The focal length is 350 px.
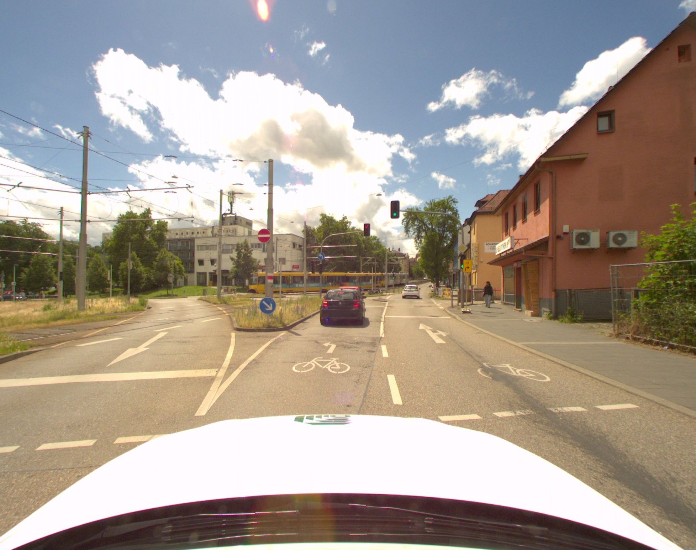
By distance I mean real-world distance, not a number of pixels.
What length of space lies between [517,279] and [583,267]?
5697 mm

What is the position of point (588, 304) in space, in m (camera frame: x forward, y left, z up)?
(14.60, -9.41, -1.20)

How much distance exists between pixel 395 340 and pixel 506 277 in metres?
16.6

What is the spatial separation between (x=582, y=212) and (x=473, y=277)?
2542 cm

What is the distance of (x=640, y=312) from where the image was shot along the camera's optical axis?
926 cm

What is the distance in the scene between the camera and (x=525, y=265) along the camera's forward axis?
17479mm

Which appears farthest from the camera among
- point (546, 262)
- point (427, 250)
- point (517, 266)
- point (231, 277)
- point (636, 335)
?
point (231, 277)

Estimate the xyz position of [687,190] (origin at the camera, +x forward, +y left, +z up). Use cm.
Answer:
(1416, -1252, 306)

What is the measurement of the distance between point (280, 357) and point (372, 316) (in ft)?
32.5

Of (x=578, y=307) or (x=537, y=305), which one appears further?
(x=537, y=305)

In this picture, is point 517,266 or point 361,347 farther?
point 517,266

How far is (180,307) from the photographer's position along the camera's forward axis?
2374cm

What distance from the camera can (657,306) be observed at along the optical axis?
8.95 m

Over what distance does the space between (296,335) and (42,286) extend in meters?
90.3

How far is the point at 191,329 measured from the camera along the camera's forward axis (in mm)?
11804

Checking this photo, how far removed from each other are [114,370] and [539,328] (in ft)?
40.4

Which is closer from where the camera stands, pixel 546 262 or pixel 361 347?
pixel 361 347

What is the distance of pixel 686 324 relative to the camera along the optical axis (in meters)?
8.02

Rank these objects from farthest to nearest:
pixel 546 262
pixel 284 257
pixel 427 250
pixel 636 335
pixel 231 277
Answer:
1. pixel 284 257
2. pixel 231 277
3. pixel 427 250
4. pixel 546 262
5. pixel 636 335

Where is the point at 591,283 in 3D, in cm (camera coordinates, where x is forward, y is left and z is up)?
(1468, -956, -37)

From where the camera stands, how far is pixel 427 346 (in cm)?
885

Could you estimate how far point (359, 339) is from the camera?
382 inches

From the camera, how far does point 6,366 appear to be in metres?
6.28
